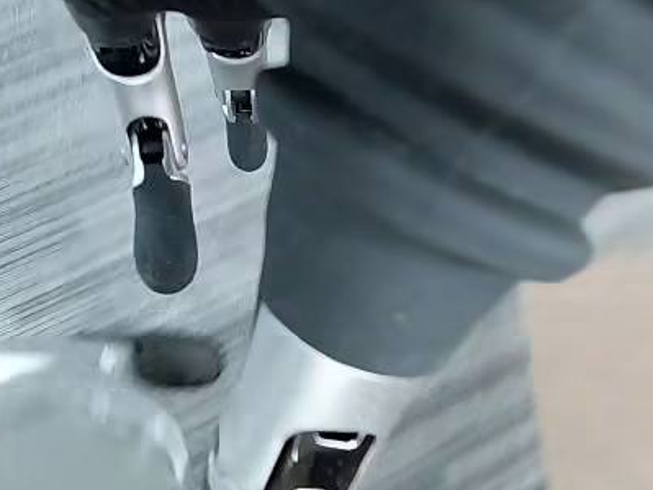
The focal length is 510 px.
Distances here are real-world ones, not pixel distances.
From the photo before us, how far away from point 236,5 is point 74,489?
0.383 feet

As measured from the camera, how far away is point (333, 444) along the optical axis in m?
0.074

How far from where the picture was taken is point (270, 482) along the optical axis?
0.249 ft

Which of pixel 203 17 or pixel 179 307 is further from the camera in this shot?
pixel 179 307

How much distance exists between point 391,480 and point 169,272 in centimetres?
59.4

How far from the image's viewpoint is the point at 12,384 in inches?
5.68

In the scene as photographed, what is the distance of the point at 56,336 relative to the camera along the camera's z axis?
0.582 meters

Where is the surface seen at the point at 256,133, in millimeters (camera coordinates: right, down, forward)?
(-25, -39, 185)

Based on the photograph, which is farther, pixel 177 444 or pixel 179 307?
pixel 179 307

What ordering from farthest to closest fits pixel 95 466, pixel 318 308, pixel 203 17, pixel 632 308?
pixel 632 308, pixel 95 466, pixel 203 17, pixel 318 308

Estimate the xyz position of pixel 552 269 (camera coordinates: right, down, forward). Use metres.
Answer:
(0.027, 0.003, 0.063)

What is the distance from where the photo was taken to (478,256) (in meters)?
0.058

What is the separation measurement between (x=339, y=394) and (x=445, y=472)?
68.4cm

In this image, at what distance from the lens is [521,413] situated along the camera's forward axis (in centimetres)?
69.4

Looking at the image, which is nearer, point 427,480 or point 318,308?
point 318,308

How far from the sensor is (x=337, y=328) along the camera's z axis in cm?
6.2

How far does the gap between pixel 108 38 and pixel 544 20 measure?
0.350 feet

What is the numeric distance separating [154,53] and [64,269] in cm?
53.0

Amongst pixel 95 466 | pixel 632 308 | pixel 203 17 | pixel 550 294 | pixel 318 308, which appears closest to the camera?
pixel 318 308

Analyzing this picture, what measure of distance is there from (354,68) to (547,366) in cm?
62.6

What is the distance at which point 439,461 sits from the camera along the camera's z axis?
2.202ft

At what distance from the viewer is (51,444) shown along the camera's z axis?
0.425 ft

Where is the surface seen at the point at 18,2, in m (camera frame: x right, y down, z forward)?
(-0.373, -0.293, 0.620)
